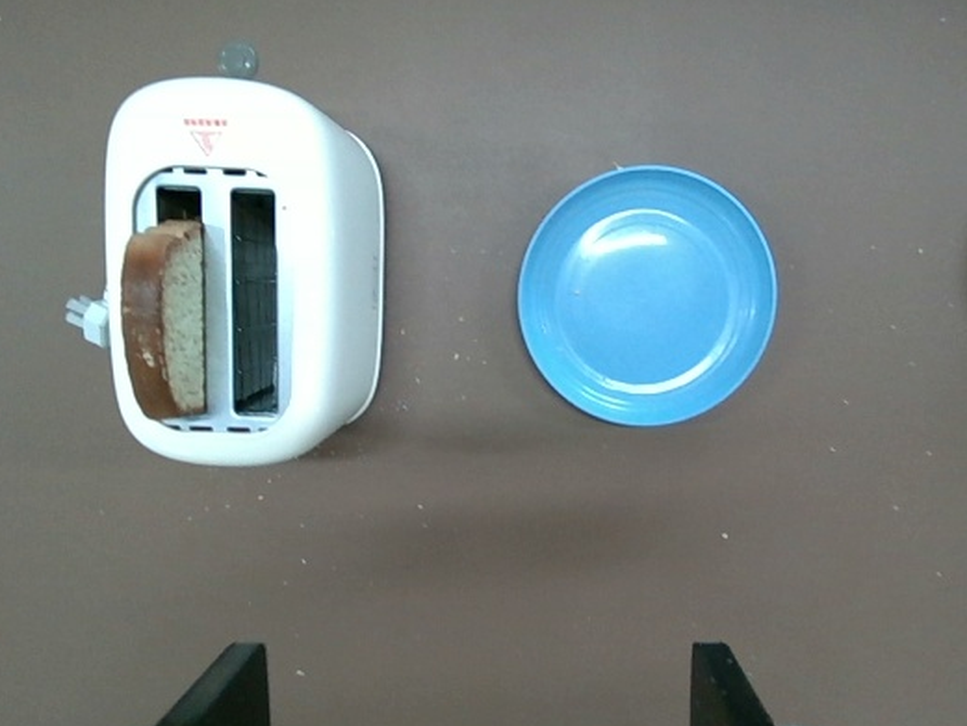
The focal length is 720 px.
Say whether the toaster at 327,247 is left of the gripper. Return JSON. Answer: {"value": true}
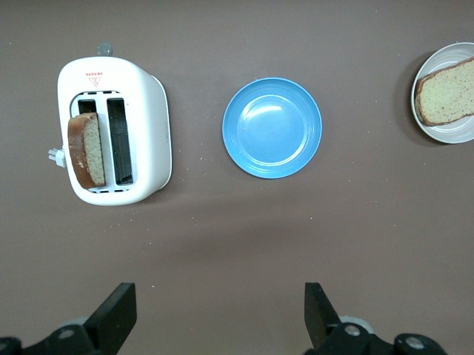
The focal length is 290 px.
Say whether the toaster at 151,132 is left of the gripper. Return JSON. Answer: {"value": true}
